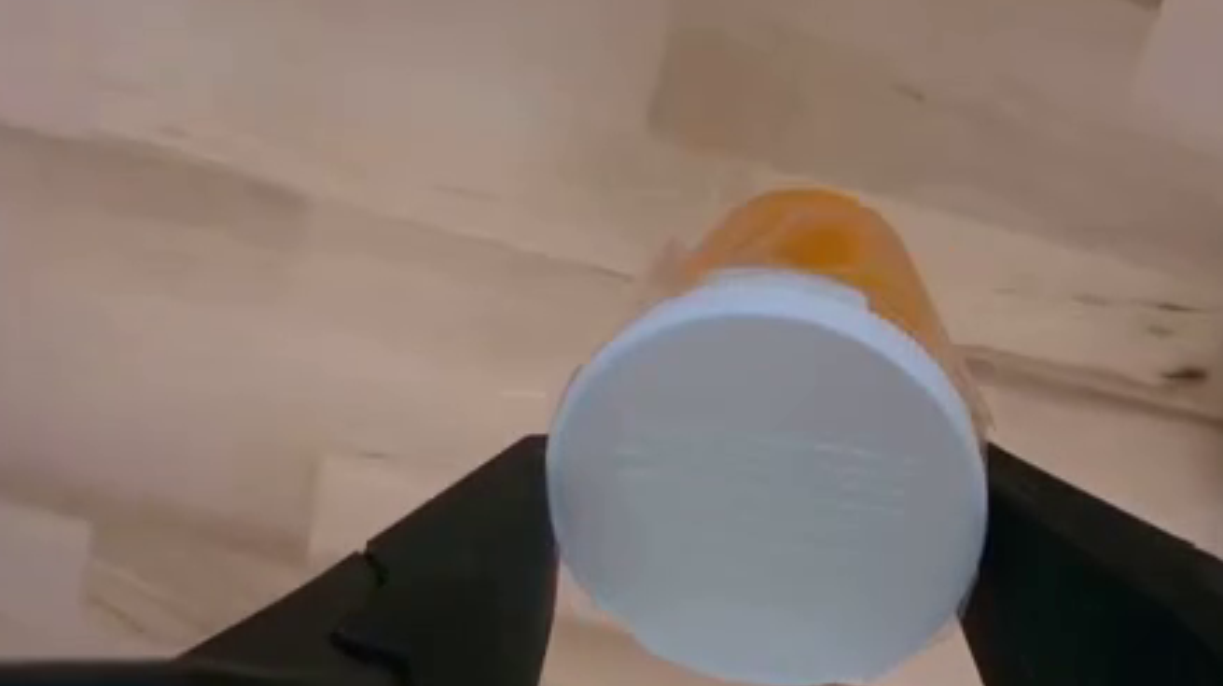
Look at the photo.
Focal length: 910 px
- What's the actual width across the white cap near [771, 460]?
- Probably around 4.2 cm.
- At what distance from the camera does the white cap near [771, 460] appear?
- The depth is 8.4 cm.
